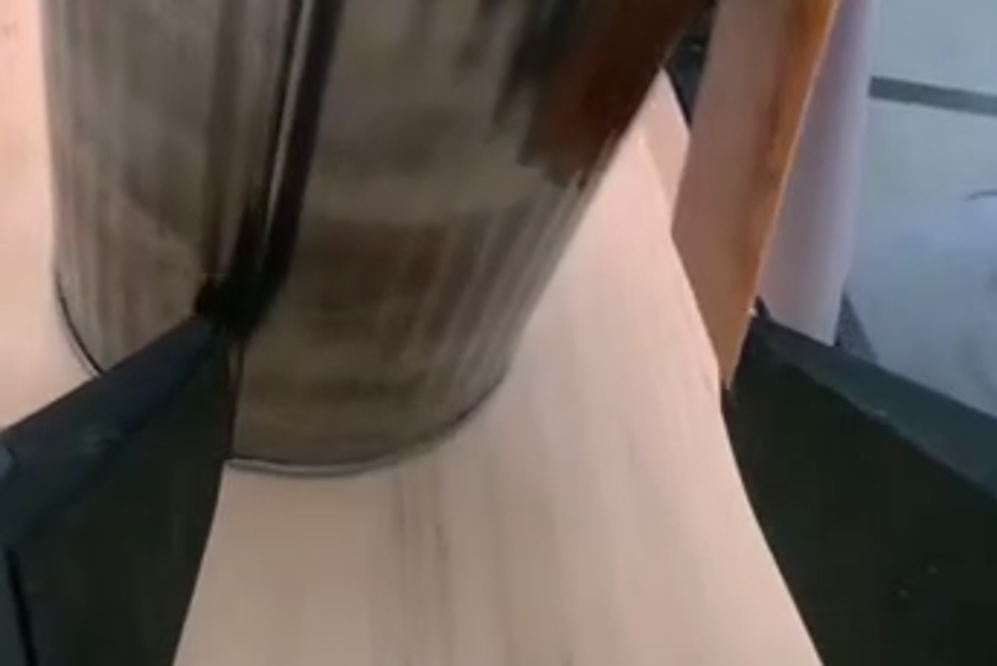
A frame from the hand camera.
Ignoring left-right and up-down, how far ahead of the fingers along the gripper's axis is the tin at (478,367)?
0.022m from the fingertips.

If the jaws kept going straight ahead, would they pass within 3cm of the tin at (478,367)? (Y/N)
Y

